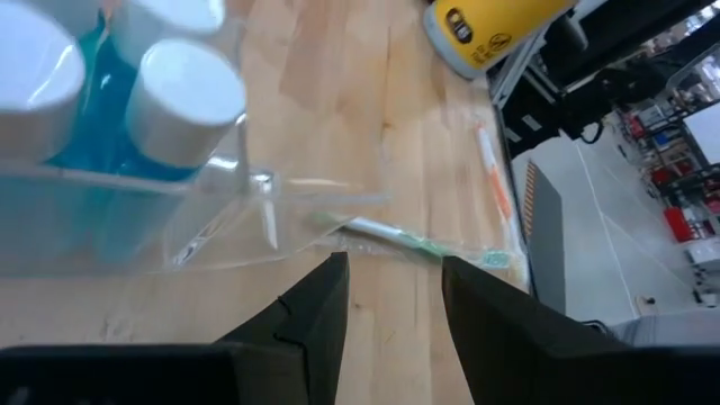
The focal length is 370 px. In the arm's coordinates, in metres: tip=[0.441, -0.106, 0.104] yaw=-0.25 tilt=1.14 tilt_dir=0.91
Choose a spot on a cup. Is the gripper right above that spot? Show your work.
Cup: at (169, 117)
Going straight down, the gripper lands at: (259, 336)
Gap right in the image ≈ -0.070 m
Gap up in the image ≈ 0.009 m
Image right, in the arm's axes = (cos(yaw), sin(yaw)) = (cos(-0.25), sin(-0.25)) = (0.969, -0.247)
Image up, in the arm's axes = (-sin(yaw), cos(yaw)) = (0.247, 0.969)
Move = gap right × image right + gap up × image up = -0.070 × (0.969, -0.247) + 0.009 × (0.247, 0.969) = (-0.066, 0.026) m
New position = tip + move = (0.441, -0.106) + (-0.066, 0.026) = (0.375, -0.080) m
Distance to move = √((-0.066)² + 0.026²) = 0.071 m
Lined up (within 0.02 m)? 0.071 ≥ 0.02, so no
